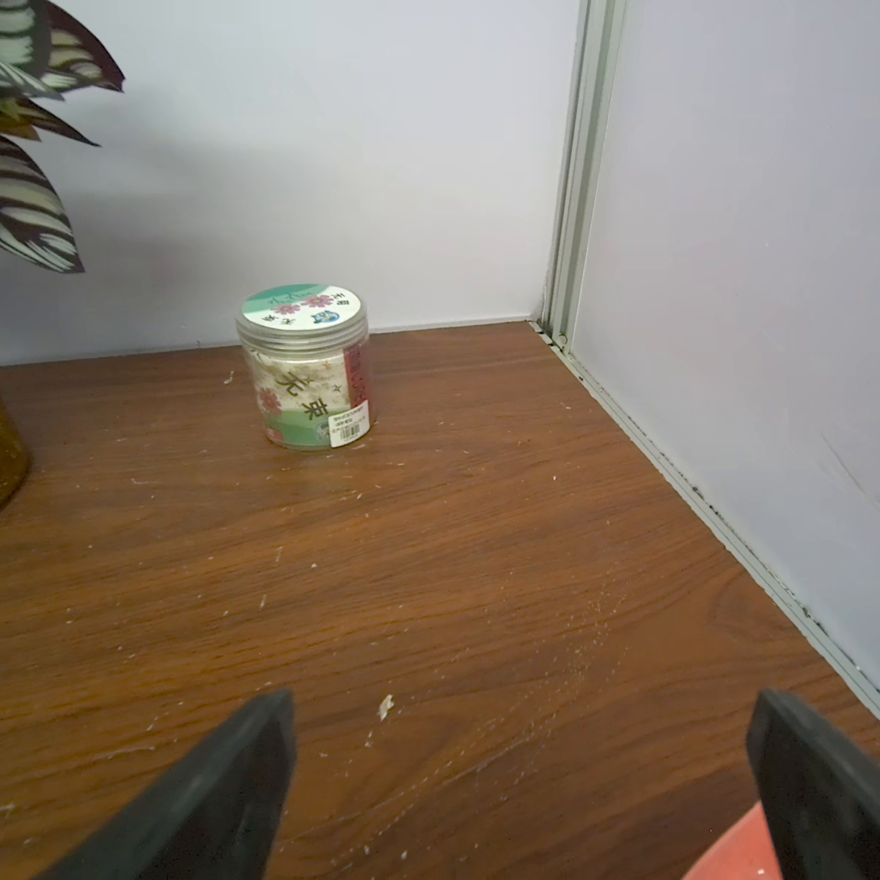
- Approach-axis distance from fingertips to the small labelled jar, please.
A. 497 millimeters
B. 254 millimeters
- B
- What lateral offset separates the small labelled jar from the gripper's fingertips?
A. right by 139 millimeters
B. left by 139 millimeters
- B
